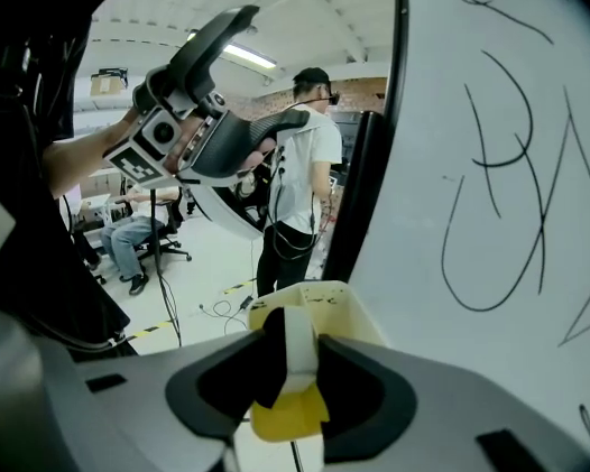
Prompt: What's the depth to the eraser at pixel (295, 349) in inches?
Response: 3.7 in

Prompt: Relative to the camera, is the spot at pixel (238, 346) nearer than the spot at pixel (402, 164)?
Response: yes

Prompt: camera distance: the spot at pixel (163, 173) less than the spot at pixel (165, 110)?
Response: no

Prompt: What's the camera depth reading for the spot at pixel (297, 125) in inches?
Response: 5.9 in

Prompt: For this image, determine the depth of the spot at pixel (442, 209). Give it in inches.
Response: 3.1 in

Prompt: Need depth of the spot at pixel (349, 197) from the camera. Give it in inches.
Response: 5.9 in

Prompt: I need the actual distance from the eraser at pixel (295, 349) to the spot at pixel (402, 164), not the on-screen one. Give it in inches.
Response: 5.9 in

